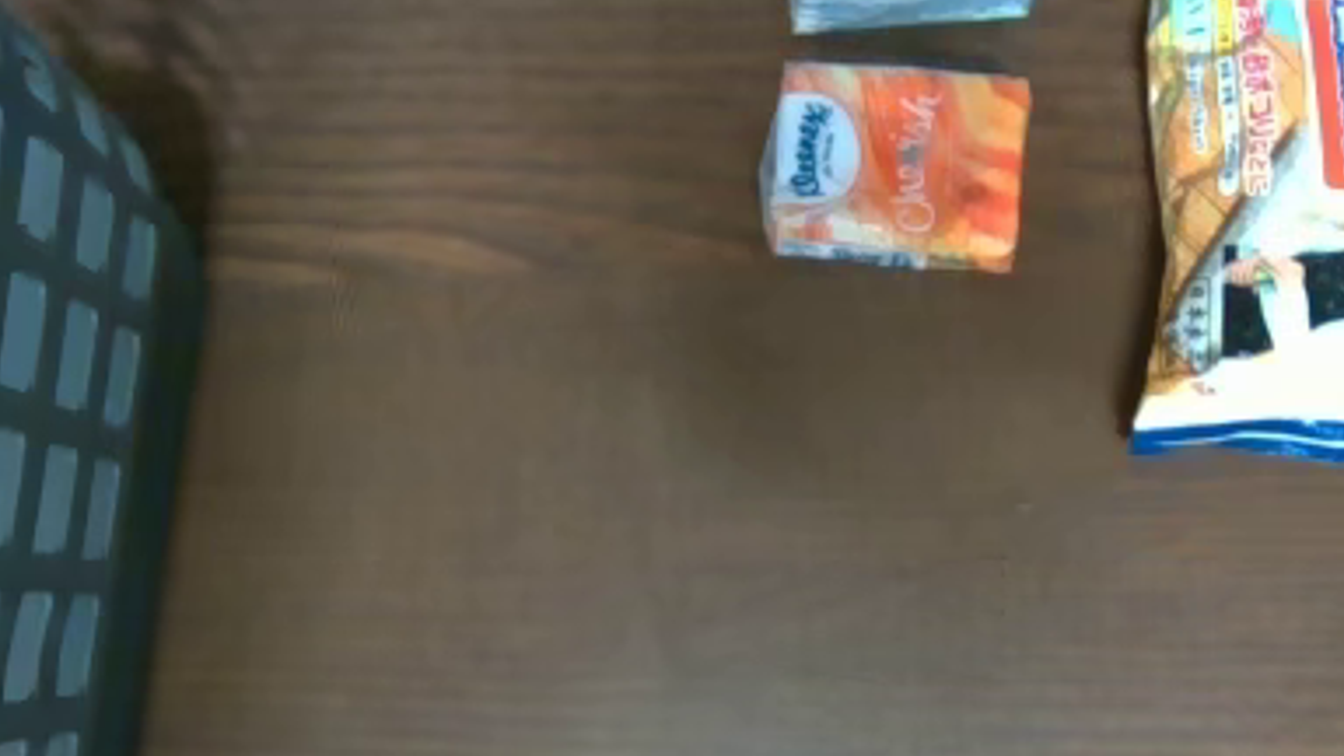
Operator: Exceeds 10 cm in width: the small orange packet? Return a boolean.
Robot: false
Operator: Estimate the camera's range to the small orange packet. Tell me briefly.
Robot: Somewhere near 32.8 cm.
